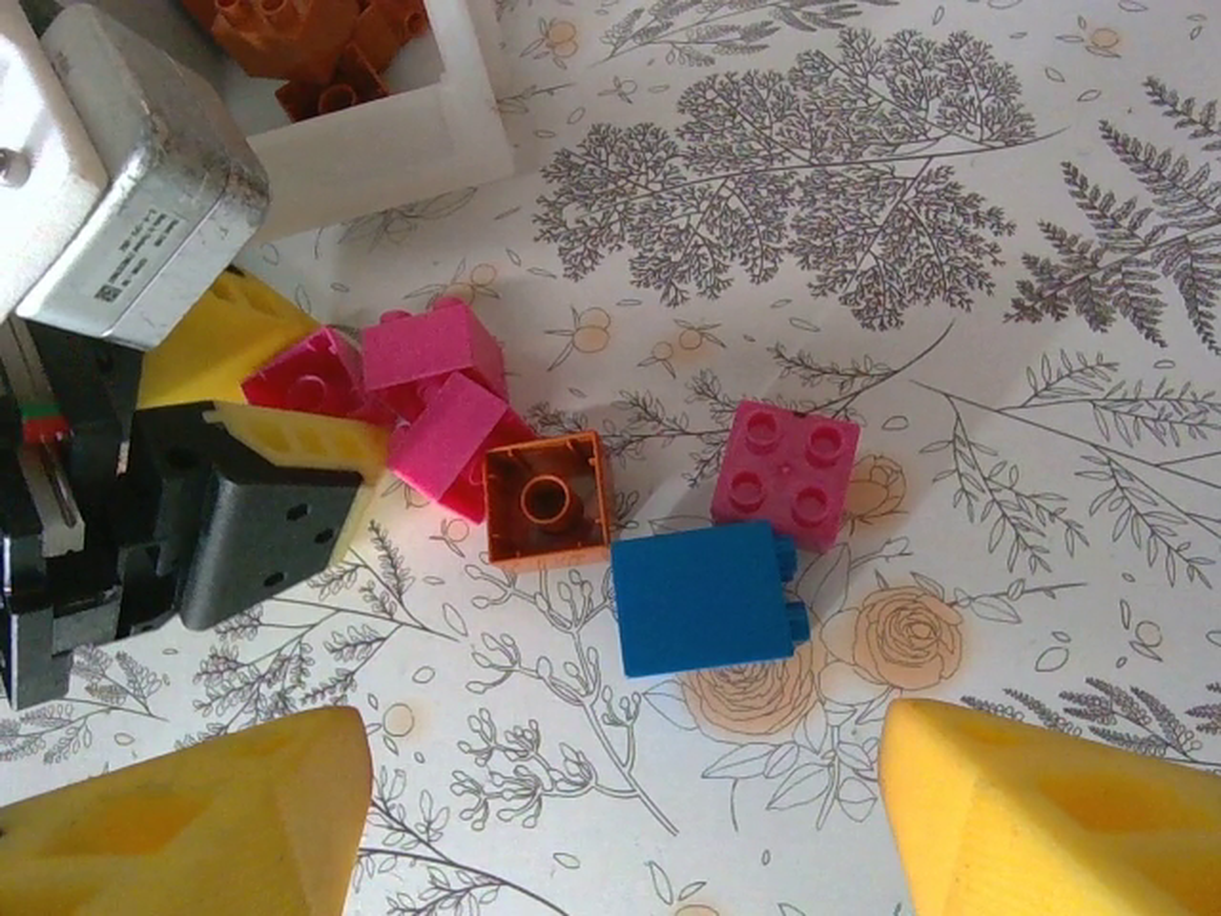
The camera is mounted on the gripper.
Input: Suppose something hits the pink brick at 413,352 on the side opposite the blue brick at 701,602. Does the pink brick at 413,352 move left or right in the image?
Output: right
Input: If I'm facing the camera, should I look to my right or left of the pink lego at 786,468 to find the pink brick at 413,352?
Output: right
